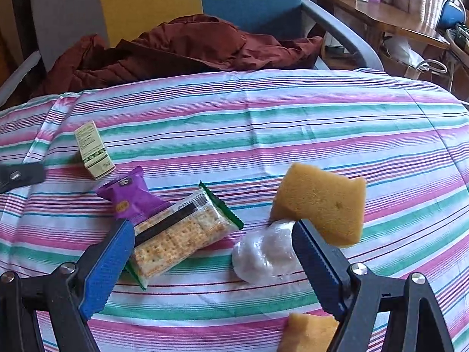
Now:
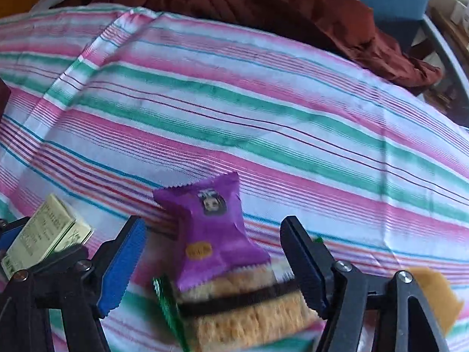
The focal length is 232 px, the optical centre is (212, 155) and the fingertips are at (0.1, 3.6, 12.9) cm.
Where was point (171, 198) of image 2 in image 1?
[103, 190]
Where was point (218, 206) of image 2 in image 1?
[128, 182]
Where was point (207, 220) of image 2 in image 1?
[123, 189]
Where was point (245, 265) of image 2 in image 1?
[156, 212]
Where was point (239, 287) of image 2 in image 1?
[153, 223]
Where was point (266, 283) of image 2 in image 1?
[169, 215]
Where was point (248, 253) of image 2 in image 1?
[153, 202]
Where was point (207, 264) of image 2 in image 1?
[129, 213]
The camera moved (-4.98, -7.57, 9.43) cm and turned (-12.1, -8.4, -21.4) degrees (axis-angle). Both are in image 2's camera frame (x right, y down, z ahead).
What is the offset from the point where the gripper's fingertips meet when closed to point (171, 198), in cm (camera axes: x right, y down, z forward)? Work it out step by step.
Same point in image 1: (103, 190)
Lens distortion: large, but it mostly cancels out here
Without the rotation = (103, 190) rotated by (12.1, 8.4, 21.4) degrees = (145, 107)
Disparity in y = 107 − 198 = -91 px
Pixels from centre = 107 − 155 = -48 px
Depth = (focal length × move down − pixels from centre × move ahead) ÷ disparity = (232 × (-7.57) − (-48) × 9.43) ÷ (-91) = (-1756.24 − (-452.64)) ÷ (-91) = -1303.6 ÷ (-91) = 14.3 cm
Right of the camera = (x − centre x) × depth ÷ focal length = (171 − 212) × 14.3 ÷ 232 = -2.5 cm
Down from the camera = (y − centre y) × depth ÷ focal length = (198 − 155) × 14.3 ÷ 232 = 2.7 cm
Offset = (right, down, depth) − fingertips = (-2.5, 2.7, 14.3) − (0.1, 3.6, 12.9) = (-2.6, -0.9, 1.4) cm
Would closing now pinch that exact spot? no
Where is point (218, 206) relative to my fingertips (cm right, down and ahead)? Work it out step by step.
Same point in image 1: (128, 182)
Lens distortion: small
Without the rotation = (128, 182) rotated by (12.1, 8.4, 21.4) degrees = (169, 108)
Disparity in y = 108 − 206 = -98 px
Pixels from centre = 108 − 155 = -47 px
Depth = (focal length × move down − pixels from centre × move ahead) ÷ disparity = (232 × (-7.57) − (-47) × 9.43) ÷ (-98) = (-1756.24 − (-443.21)) ÷ (-98) = -1313.03 ÷ (-98) = 13.4 cm
Right of the camera = (x − centre x) × depth ÷ focal length = (218 − 212) × 13.4 ÷ 232 = 0.3 cm
Down from the camera = (y − centre y) × depth ÷ focal length = (206 − 155) × 13.4 ÷ 232 = 2.9 cm
Offset = (right, down, depth) − fingertips = (0.3, 2.9, 13.4) − (0.1, 3.6, 12.9) = (0.2, -0.7, 0.5) cm
Would closing now pinch that exact spot? maybe
